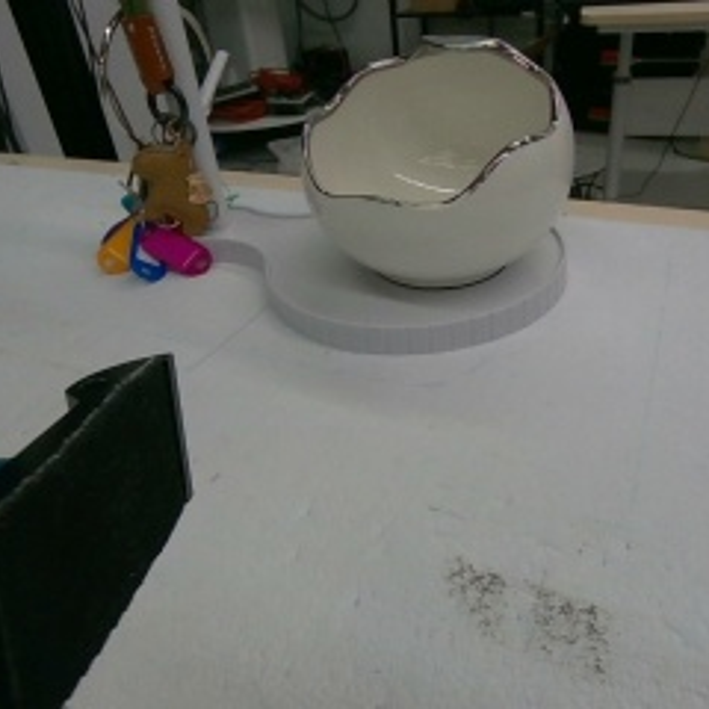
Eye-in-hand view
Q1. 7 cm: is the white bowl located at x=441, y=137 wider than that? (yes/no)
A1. yes

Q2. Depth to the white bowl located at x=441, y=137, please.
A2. The white bowl located at x=441, y=137 is at a depth of 35.7 cm.

